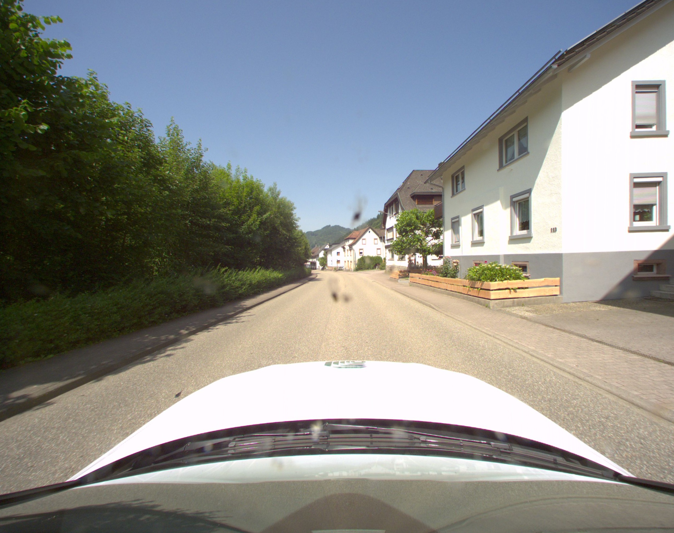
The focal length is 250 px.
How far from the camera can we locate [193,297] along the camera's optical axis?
8.58m

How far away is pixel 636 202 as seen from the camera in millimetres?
8201

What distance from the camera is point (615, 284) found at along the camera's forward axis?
8129 mm

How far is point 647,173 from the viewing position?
26.5 ft

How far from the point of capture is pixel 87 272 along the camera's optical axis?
26.8 ft

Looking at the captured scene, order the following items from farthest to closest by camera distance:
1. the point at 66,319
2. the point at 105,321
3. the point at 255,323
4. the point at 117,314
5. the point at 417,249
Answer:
the point at 417,249 → the point at 255,323 → the point at 117,314 → the point at 105,321 → the point at 66,319

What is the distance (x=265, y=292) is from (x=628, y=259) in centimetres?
1635

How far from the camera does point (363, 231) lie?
70.6m

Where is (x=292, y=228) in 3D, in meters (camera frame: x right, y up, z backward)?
(-5.05, 3.76, -26.13)

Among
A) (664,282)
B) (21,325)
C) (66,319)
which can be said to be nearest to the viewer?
(21,325)

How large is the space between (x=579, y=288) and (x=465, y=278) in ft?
11.1

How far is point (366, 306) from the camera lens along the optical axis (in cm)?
963

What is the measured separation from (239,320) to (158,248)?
17.9 ft

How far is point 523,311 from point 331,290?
10439mm

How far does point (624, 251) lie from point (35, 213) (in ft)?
52.6

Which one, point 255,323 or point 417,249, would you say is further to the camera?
point 417,249

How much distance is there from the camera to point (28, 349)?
4.33 meters

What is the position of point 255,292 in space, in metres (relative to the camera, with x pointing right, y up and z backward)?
(-5.12, -1.58, -14.97)

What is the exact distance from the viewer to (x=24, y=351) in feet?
14.1

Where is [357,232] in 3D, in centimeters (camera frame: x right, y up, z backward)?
(455, 941, -7338)

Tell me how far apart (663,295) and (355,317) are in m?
9.46

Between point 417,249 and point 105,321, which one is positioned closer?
point 105,321

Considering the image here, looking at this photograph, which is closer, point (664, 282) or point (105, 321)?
point (105, 321)
